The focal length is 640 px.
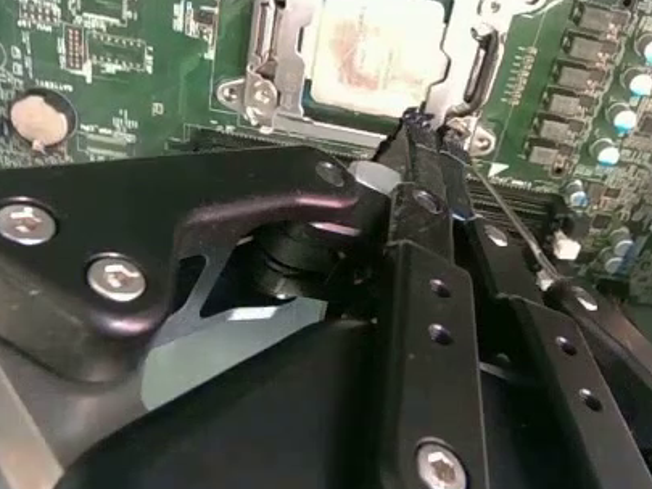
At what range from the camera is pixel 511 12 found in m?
0.200

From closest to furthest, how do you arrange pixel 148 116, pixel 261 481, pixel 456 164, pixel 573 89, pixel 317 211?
pixel 261 481 < pixel 317 211 < pixel 456 164 < pixel 573 89 < pixel 148 116

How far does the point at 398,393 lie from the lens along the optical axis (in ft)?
0.230

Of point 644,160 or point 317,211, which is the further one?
point 644,160

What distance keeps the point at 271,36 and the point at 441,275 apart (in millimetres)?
140

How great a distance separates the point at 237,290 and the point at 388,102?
0.426 feet

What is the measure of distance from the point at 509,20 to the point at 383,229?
0.122 meters

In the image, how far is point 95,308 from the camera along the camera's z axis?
0.223 ft

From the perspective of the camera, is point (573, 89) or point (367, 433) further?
point (573, 89)

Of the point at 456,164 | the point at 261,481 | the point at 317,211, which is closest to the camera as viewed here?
the point at 261,481

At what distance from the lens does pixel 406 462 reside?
6.2 cm

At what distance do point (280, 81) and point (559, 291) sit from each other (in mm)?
133

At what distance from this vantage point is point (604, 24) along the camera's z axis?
0.643 feet

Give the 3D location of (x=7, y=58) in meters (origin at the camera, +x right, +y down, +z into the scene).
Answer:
(-0.112, -0.065, 0.227)

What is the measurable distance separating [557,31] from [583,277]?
11.0 centimetres

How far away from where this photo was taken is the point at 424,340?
7.9cm

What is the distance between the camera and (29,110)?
23.2cm

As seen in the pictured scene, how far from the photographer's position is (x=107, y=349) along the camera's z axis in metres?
0.069

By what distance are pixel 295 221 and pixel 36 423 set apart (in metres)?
0.049

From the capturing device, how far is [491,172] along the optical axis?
0.239m

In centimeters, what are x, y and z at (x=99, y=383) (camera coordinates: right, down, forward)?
(-2.4, 1.5, 7.3)

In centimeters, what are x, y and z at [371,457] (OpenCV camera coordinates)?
(0.5, 2.1, 6.5)

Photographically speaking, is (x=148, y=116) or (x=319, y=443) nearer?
(x=319, y=443)
